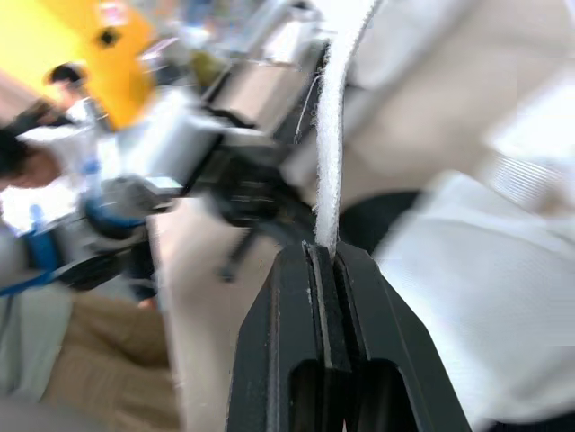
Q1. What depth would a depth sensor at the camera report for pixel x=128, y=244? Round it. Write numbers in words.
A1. Thirty-four centimetres

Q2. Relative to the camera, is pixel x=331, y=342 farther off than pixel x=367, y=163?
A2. No

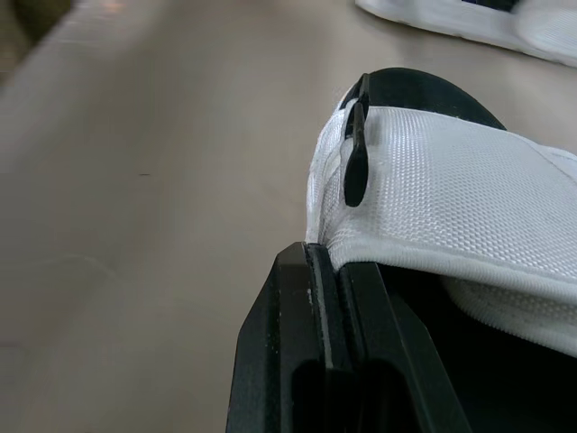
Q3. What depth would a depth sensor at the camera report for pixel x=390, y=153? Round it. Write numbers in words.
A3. Nine centimetres

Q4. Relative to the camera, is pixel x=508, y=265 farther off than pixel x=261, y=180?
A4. No

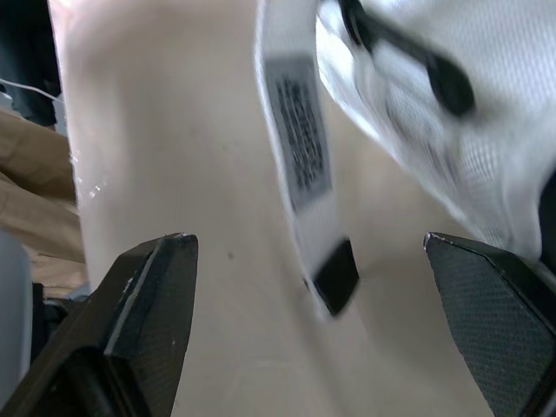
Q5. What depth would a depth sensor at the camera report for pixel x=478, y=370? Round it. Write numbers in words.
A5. Eight centimetres

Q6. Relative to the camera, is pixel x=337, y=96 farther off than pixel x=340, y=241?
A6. Yes

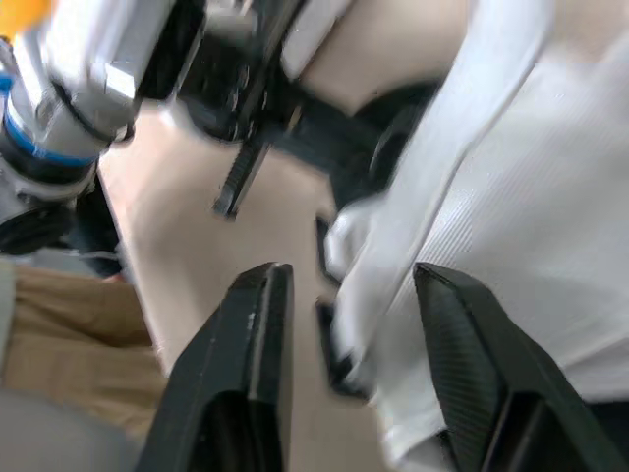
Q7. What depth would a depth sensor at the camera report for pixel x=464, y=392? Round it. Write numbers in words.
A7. Seven centimetres

